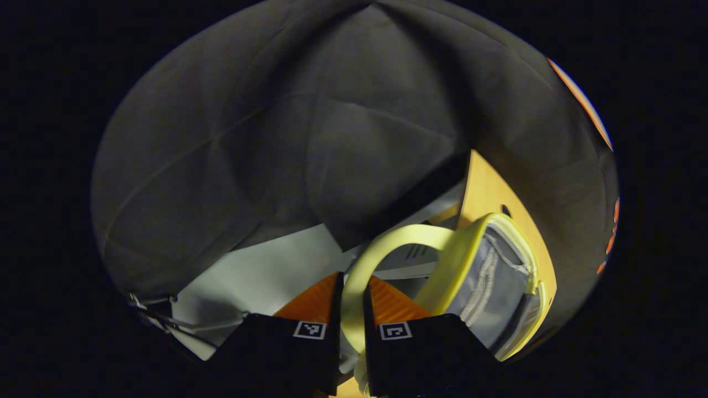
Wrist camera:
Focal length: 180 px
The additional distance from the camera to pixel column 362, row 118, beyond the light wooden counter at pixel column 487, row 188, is 7 cm.
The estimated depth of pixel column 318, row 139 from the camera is 45 cm.
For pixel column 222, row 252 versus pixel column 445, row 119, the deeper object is pixel column 222, row 252.
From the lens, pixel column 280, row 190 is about 55 cm away.
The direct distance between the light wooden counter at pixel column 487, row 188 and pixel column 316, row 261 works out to 85 cm.
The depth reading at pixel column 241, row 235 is 59 cm.
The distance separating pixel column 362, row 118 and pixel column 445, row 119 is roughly 21 cm.
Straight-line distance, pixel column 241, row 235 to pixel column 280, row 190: 28 cm.
